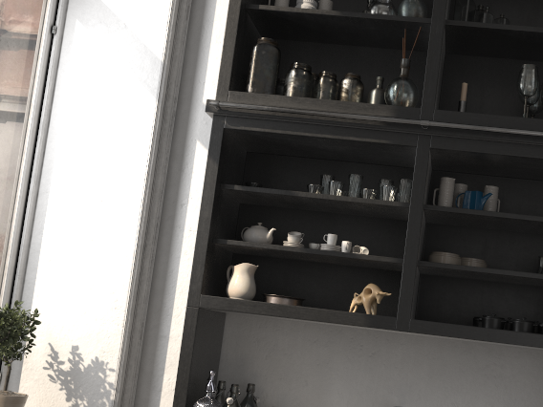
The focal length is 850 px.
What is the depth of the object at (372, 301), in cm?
326.6
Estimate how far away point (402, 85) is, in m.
3.25
